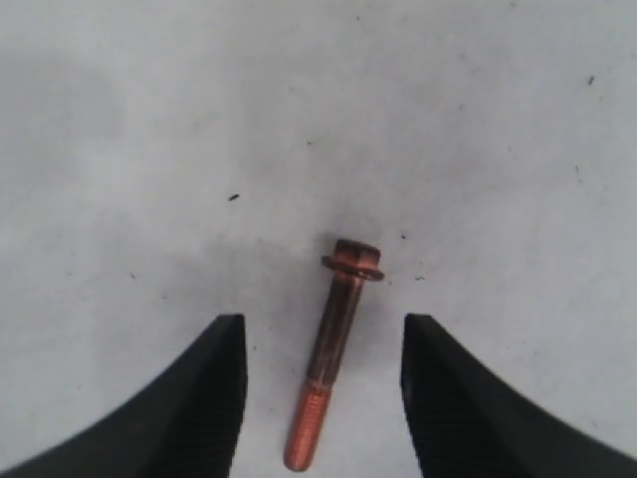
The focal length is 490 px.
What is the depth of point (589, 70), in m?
0.164
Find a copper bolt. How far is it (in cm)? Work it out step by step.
Position in the image: (333, 349)
Endpoints: (318, 441), (357, 242)
Size in the image = √((357 − 318)² + (441 − 242)²) = 203 px
True size ≈ 6.3 cm
Distance from the camera = focal length × true size / size in the image = 490 × 6.3 / 203 = 15.2 cm
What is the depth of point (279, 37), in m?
0.155
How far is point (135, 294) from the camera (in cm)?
15.1
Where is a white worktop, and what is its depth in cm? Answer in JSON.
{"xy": [150, 119], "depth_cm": 15.2}
